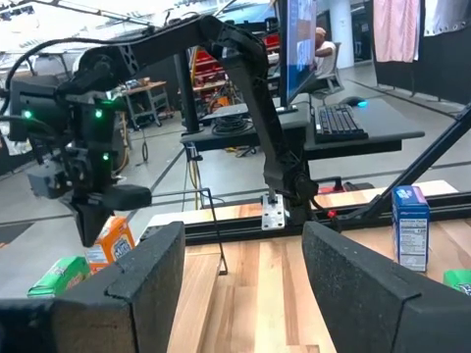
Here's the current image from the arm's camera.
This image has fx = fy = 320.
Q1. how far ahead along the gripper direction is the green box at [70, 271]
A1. 10.2 inches

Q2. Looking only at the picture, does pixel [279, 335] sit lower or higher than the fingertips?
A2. lower

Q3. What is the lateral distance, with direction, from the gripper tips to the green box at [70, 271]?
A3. left 8.1 inches

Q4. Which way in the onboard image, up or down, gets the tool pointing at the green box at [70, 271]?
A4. down

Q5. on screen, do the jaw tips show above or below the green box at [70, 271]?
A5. above

